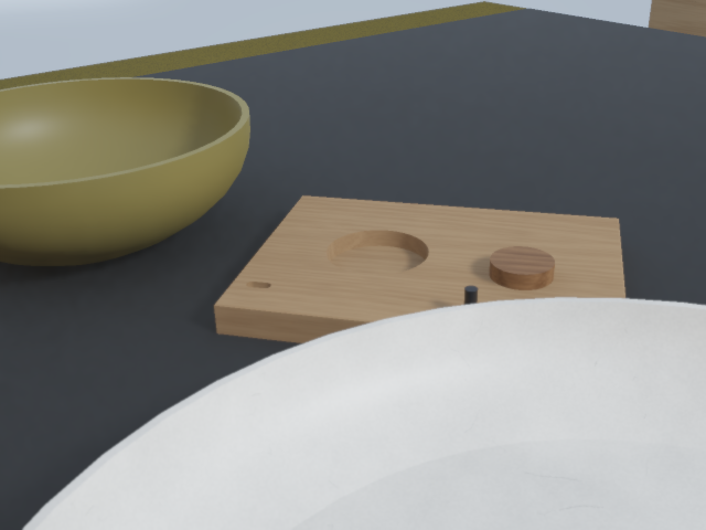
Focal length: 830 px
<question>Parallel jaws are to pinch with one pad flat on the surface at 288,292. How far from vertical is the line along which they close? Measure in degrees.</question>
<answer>0 deg.</answer>
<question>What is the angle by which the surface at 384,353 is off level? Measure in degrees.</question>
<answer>73 deg.</answer>
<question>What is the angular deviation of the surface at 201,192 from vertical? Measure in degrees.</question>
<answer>22 deg.</answer>
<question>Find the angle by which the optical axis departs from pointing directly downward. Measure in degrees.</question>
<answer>63 deg.</answer>
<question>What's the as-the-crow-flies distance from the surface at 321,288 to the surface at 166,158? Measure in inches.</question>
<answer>6.0 in.</answer>
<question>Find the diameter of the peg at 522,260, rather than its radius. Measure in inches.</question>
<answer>0.9 in.</answer>
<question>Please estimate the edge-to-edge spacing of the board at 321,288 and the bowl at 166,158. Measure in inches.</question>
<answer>1.0 in.</answer>
